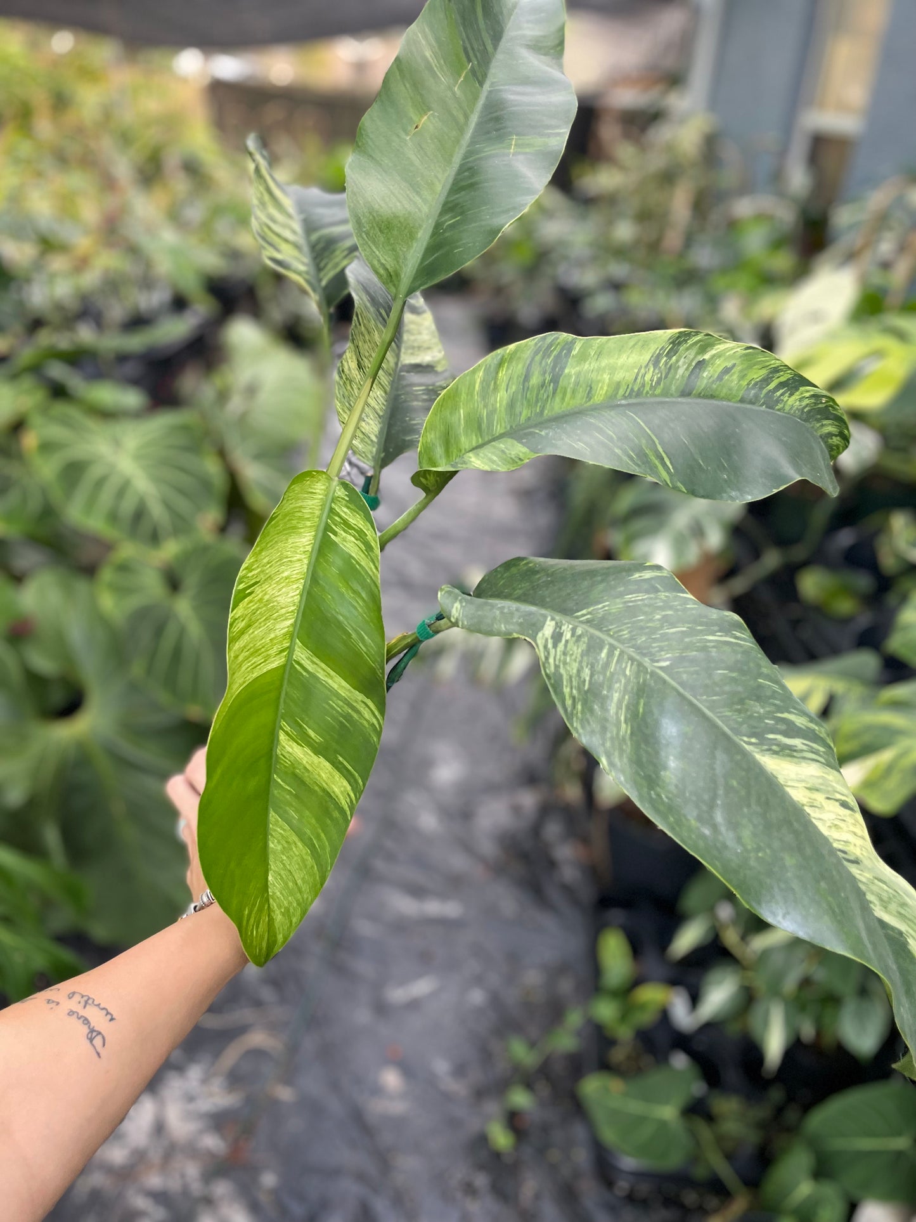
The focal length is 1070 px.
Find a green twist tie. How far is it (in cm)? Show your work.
Location: (412, 650)
Edge pixels: (385, 689), (438, 611)
Size in the image = sqrt((438 - 385)^2 + (689 - 611)^2) = 94 px
Real size: about 5.1 cm
Distance = focal length * real size / size in the image = 1070 * 5.1 / 94 = 58.1 cm
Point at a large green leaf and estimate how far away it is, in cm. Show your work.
Location: (295, 709)
Edge pixels: (258, 962), (331, 478)
Size in the image = sqrt((331 - 258)^2 + (962 - 478)^2) = 489 px
Real size: about 22.3 cm
Distance = focal length * real size / size in the image = 1070 * 22.3 / 489 = 48.8 cm
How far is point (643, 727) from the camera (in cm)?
47.1
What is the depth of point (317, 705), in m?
0.49
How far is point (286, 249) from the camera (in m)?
0.67
